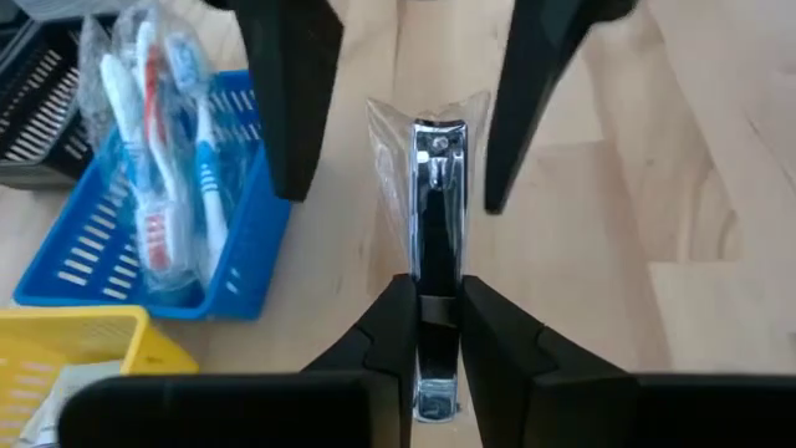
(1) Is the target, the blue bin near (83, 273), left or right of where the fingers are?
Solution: Left
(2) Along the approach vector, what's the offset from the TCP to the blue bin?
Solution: 10.1 cm
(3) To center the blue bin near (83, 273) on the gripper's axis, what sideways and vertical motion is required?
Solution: Left 18.5 cm, down 4.3 cm
